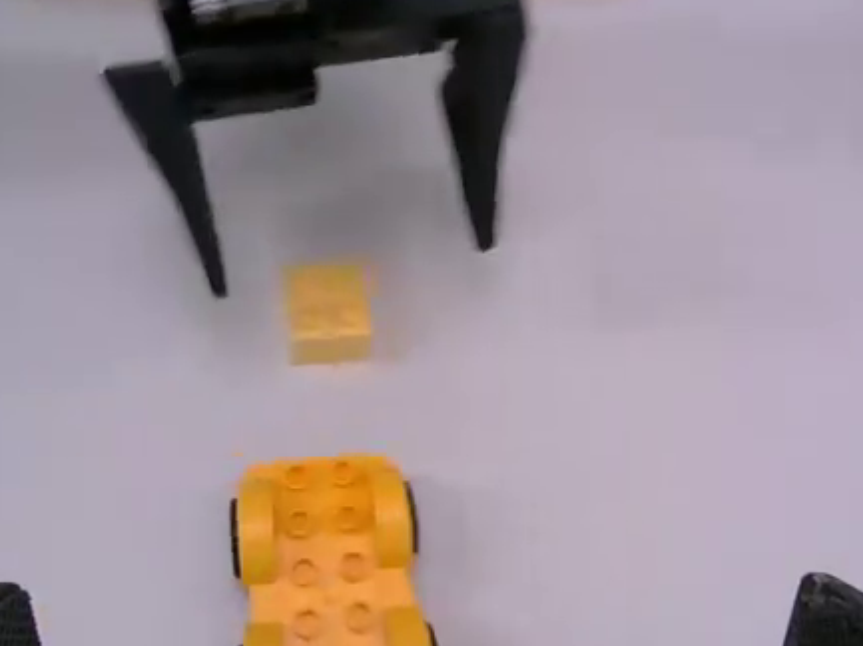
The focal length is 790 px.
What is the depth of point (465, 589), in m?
0.272
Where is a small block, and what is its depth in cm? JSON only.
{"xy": [327, 316], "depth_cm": 30.2}
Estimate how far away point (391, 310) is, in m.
0.332
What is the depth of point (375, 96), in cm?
40.0
